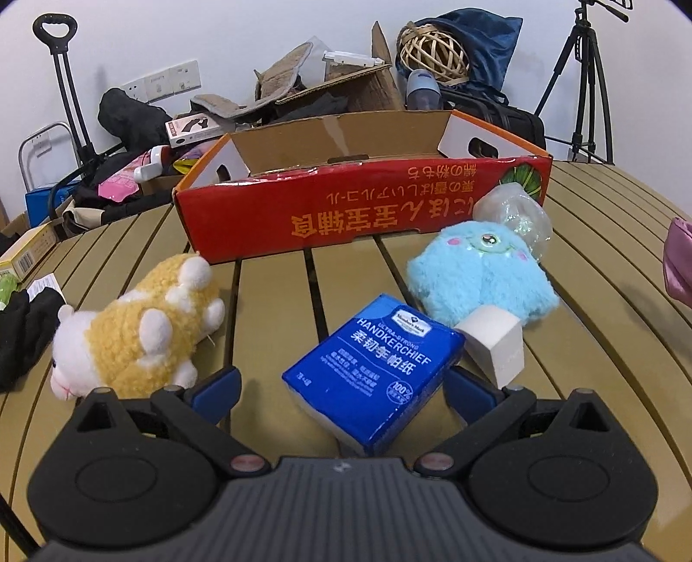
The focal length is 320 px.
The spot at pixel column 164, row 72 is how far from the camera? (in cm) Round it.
I'd estimate 68 cm.
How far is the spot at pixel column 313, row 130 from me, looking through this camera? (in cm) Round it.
41 cm from the camera.
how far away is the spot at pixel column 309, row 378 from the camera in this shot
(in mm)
It's about 139 mm away.
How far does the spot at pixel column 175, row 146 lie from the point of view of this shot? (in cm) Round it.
51 cm, roughly.
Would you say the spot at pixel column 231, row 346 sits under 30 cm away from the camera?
yes
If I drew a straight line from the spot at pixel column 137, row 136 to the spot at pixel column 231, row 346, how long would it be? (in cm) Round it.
My estimate is 80 cm.
